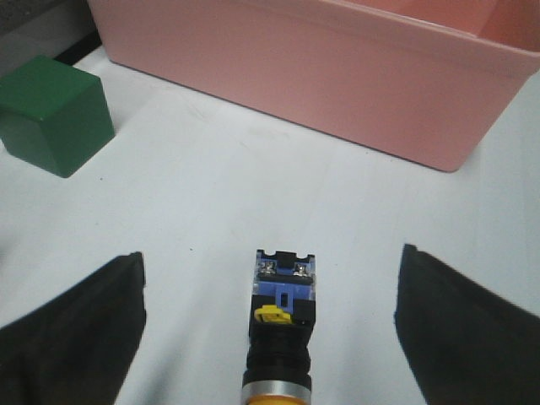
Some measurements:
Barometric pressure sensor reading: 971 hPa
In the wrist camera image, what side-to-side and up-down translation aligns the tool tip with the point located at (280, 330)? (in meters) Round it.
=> 0.01 m to the right and 0.05 m down
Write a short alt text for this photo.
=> Gripper's view of a white table with a green cube and a pink container.
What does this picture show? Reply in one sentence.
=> It shows a white surface with a green cube and a pink open container, seen between two dark gripper fingers with a black and blue device in the middle.
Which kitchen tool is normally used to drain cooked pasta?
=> A colander
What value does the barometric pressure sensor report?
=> 971 hPa
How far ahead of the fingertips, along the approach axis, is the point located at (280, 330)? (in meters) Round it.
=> 0.05 m
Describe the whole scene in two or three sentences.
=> A white tabletop holds a green cube at the upper left and a pink open-topped container along the top. Two blurry dark gripper fingers reach in from the lower left and right. Between them is a black and blue device with a yellow part, a silver ring and an orange section at the bottom edge.
